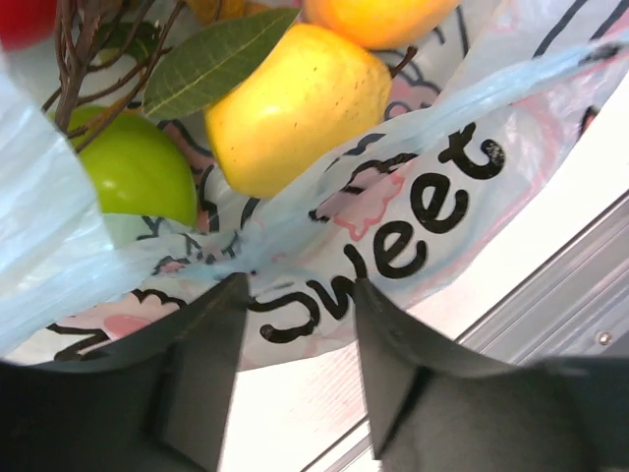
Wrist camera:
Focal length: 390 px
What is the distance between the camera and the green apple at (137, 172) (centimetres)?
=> I'd estimate 15.9 cm.
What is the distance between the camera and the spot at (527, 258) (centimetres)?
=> I'd estimate 25.9 cm.
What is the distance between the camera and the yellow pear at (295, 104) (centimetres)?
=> I'd estimate 14.5 cm.
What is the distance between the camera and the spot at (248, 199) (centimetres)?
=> I'd estimate 21.8 cm.
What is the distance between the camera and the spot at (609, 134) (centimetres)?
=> I'd estimate 25.1 cm.
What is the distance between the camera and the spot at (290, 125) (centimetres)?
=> I'd estimate 14.8 cm.
